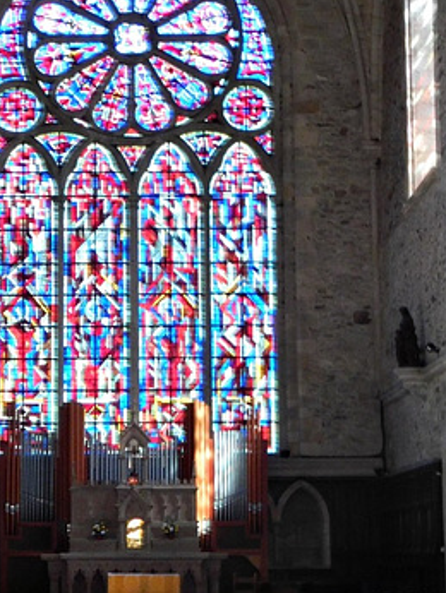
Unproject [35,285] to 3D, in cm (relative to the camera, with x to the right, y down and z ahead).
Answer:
(-315, -19, 2745)

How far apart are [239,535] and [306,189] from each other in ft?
19.5

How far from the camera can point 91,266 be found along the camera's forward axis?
27.6 metres

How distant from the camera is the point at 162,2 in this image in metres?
28.6

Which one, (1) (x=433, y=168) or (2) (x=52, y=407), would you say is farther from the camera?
(2) (x=52, y=407)

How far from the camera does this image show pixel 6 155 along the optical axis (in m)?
27.8

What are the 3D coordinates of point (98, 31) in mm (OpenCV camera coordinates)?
(-2170, -4630, 28482)

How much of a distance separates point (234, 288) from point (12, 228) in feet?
12.7

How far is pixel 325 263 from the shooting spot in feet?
89.9

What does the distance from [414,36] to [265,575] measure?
8.52 metres

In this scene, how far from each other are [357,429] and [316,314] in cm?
200

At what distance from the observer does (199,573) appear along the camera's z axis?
80.3 ft

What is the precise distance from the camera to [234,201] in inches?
1100

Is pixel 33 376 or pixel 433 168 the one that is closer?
pixel 433 168

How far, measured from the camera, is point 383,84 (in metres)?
27.1

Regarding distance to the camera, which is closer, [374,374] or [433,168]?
[433,168]

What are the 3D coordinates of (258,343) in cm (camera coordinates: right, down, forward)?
(59, 79, 2756)

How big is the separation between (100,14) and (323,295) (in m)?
6.33

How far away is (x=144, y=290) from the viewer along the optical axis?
90.6 ft

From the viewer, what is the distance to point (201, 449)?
25650 millimetres

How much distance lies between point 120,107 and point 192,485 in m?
7.07
